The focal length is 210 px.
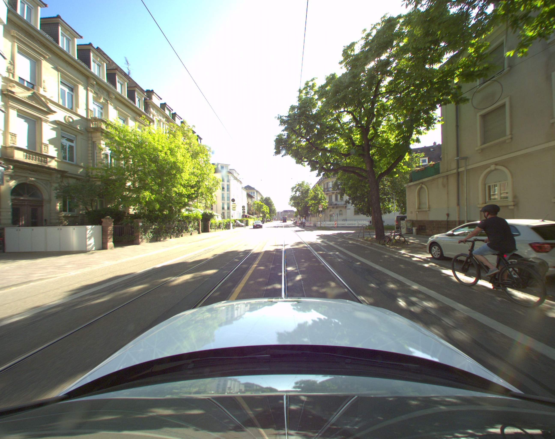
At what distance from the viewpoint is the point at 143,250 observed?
454 inches

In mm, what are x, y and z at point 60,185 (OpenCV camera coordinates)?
(-15497, -2286, 14559)

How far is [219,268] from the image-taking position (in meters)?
6.73

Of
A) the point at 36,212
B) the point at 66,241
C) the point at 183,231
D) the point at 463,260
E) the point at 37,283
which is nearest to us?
the point at 463,260

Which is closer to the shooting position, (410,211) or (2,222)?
(2,222)

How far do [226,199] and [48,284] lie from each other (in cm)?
5665

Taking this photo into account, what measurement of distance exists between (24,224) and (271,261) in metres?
16.2

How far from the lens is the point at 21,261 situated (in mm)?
8130

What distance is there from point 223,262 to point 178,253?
3.82 m

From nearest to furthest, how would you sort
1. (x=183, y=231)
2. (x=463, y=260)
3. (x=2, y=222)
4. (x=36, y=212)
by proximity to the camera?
(x=463, y=260)
(x=2, y=222)
(x=36, y=212)
(x=183, y=231)

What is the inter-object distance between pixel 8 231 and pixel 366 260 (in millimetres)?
17060

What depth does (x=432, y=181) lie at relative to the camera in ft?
47.5

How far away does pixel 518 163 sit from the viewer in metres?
9.17

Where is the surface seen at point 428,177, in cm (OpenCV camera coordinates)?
(1049, -287, 1478)

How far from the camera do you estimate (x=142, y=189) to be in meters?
14.5

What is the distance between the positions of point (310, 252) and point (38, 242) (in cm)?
1350

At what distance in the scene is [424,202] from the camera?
15.6 metres

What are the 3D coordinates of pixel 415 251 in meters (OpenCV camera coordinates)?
(5.98, 1.48, 9.26)

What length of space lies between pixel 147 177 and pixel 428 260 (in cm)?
1652

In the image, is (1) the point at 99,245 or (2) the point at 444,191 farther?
(2) the point at 444,191

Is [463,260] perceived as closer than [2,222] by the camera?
Yes

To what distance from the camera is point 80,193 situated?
42.9 ft

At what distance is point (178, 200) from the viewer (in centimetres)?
1629
